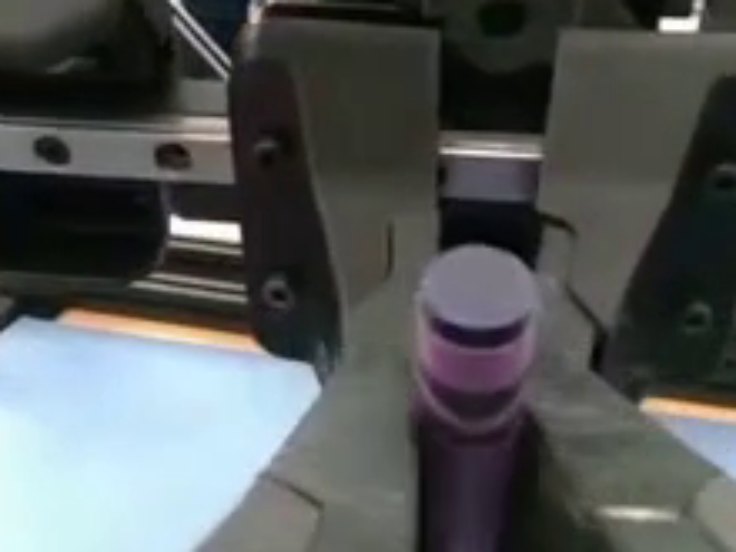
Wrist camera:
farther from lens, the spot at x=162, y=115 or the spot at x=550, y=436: the spot at x=162, y=115
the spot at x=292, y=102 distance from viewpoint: 148 millimetres
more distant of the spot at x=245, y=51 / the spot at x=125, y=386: the spot at x=125, y=386
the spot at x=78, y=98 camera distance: 173 millimetres
